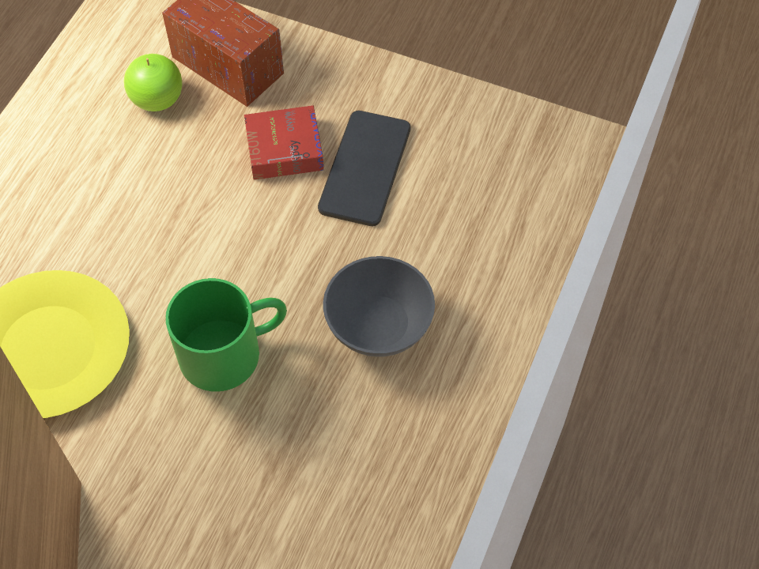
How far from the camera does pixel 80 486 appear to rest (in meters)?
1.17

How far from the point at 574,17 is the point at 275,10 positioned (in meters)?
0.66

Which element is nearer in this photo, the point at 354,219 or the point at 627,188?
the point at 627,188

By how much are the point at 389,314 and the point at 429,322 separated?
0.07 m

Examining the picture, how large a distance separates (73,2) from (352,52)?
1.39 m

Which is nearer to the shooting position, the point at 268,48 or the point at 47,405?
the point at 47,405

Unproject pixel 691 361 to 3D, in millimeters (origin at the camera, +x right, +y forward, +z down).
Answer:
(574, 2192, 142)

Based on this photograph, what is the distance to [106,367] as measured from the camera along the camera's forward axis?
1230mm

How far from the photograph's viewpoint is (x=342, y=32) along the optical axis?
260.3 cm

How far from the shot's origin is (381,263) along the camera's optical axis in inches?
49.87

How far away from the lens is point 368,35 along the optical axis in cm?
259.9

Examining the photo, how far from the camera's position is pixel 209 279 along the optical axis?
1.20 meters

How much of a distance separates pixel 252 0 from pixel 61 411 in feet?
5.37

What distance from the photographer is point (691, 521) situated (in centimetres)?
203.7

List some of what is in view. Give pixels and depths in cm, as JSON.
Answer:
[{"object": "phone", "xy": [364, 168], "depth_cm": 136.4}, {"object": "plate", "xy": [62, 337], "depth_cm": 125.8}]

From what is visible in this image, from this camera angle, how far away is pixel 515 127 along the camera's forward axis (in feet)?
4.61

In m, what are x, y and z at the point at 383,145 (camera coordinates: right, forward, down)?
(0.004, 1.381, -0.162)
